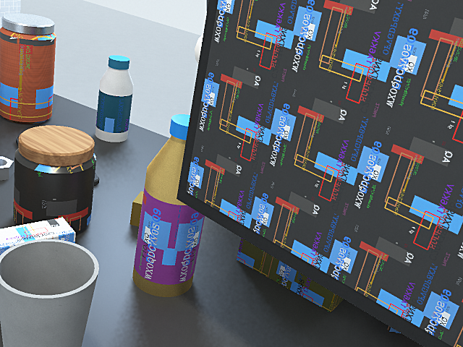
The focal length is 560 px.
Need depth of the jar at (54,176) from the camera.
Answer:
22.2 in
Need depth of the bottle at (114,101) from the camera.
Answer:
32.6 in
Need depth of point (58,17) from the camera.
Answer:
200.3 in
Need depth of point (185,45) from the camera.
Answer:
198.1 in
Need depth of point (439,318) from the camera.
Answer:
13.4 in
